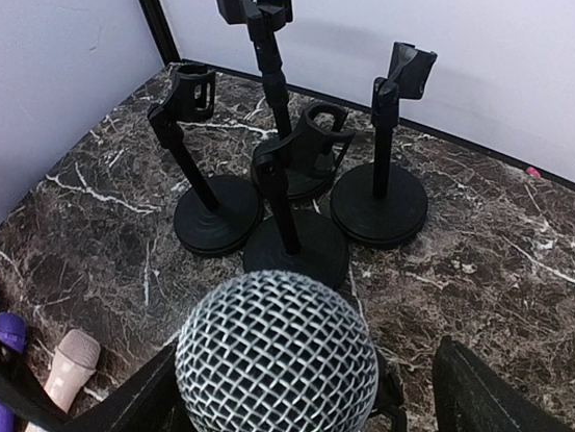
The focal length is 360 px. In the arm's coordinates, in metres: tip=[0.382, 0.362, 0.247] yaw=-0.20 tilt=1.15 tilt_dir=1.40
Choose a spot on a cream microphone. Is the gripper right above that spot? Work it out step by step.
Cream microphone: at (78, 351)
Spot straight below the gripper: (313, 364)
Error right in the picture ≈ -0.253 m
Error up in the picture ≈ 0.031 m
Picture right, in the arm's axes = (cos(yaw), sin(yaw)) = (cos(-0.20), sin(-0.20)) = (0.980, -0.199)
Picture up, in the arm's axes = (-sin(yaw), cos(yaw)) = (0.199, 0.980)
Move = error right × picture right + error up × picture up = -0.253 × (0.980, -0.199) + 0.031 × (0.199, 0.980) = (-0.242, 0.081) m
Goal = tip + move = (0.382, 0.362) + (-0.242, 0.081) = (0.140, 0.443) m
Length of the move = √((-0.242)² + 0.081²) = 0.255 m
Lined up (within 0.02 m)? 0.255 ≥ 0.02, so no
